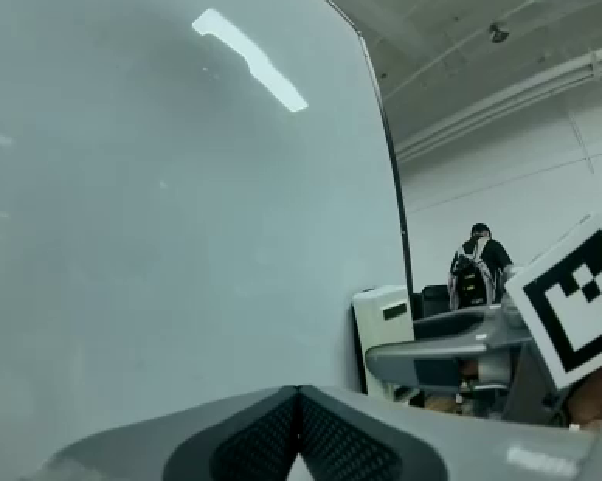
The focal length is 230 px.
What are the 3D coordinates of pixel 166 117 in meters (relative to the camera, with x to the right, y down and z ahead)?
(-0.083, -0.079, 0.127)

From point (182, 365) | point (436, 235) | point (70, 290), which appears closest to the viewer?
point (70, 290)

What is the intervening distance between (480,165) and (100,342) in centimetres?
395.6

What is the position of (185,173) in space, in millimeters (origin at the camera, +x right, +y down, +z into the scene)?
(-70, -42, 131)

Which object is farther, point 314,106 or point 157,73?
point 314,106

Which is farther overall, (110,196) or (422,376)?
(422,376)

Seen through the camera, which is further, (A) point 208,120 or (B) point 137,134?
(A) point 208,120

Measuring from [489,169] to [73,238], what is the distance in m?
3.959

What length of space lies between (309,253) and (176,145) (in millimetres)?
127

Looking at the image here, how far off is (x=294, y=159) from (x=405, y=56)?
291.6cm

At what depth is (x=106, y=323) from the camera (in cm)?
8.8

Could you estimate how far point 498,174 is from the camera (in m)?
2.701

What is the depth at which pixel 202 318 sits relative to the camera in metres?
0.124

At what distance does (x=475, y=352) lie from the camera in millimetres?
116

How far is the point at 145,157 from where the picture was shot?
0.377ft

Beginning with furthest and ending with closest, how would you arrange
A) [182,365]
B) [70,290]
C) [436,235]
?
[436,235] > [182,365] > [70,290]

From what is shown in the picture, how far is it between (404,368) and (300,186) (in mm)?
166

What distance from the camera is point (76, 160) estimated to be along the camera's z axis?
0.288 ft

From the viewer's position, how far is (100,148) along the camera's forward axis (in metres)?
0.097

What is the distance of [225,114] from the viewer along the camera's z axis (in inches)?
6.30

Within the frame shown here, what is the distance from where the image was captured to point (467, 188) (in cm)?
294.5

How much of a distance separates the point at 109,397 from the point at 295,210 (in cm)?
17.7

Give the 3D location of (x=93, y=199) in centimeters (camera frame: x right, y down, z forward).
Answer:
(-10.3, -2.3, 9.3)
